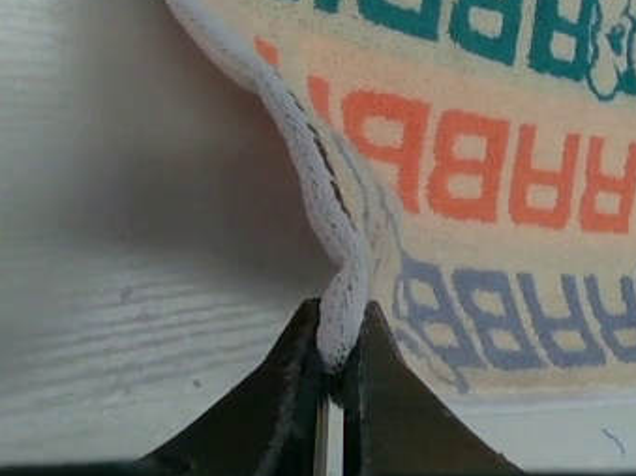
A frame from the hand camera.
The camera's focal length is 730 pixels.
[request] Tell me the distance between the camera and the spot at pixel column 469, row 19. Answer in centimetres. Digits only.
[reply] 24.3
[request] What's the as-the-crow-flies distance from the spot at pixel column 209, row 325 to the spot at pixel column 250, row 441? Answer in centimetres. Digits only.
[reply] 14.2
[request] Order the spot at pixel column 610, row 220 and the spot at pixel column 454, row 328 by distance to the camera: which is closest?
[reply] spot at pixel column 454, row 328
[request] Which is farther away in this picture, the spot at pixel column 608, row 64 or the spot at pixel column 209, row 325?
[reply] spot at pixel column 608, row 64
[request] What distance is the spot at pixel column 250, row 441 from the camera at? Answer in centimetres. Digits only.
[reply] 8.3
